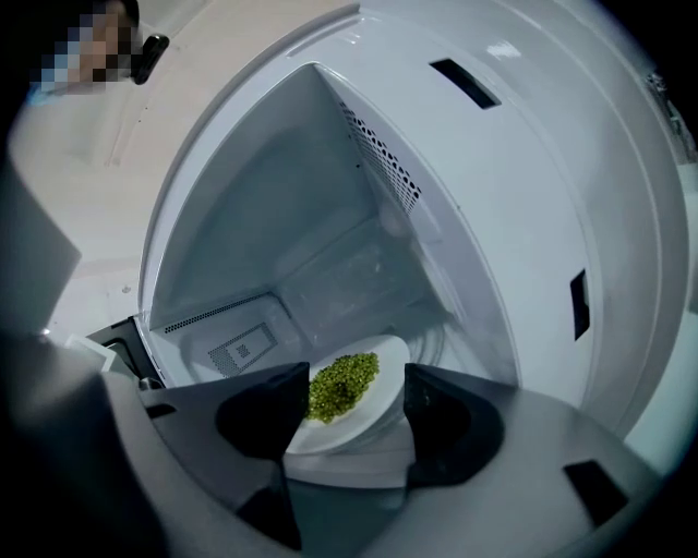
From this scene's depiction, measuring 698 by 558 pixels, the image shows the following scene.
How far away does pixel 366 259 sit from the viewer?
315 millimetres

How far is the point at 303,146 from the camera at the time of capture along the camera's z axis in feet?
0.24

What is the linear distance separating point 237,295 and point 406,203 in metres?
0.30

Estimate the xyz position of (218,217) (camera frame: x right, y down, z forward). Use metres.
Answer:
(-0.085, -0.041, 0.085)

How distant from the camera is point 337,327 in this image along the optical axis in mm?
360

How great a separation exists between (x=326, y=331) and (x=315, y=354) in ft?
0.19

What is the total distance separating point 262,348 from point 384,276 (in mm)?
280

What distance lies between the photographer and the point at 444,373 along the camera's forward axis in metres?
0.07

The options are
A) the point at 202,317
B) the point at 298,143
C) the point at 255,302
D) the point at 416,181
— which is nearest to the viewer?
the point at 416,181

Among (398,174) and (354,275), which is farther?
(354,275)

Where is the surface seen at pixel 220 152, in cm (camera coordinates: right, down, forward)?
(-5.7, -5.7, 5.0)

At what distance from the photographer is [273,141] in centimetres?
6.1

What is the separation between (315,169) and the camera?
10.0 cm

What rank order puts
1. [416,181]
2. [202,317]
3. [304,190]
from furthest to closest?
[202,317] → [304,190] → [416,181]

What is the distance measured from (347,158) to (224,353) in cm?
31.1

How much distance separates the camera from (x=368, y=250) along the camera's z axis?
1.014ft

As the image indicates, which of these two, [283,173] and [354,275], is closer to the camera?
[283,173]

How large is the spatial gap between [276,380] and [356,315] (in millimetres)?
289

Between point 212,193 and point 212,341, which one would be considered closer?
point 212,193

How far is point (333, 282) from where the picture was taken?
0.34 metres

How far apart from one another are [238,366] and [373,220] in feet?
1.15

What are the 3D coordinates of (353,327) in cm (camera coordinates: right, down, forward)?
(0.5, 9.8, 34.8)

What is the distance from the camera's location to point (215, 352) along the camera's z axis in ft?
0.66
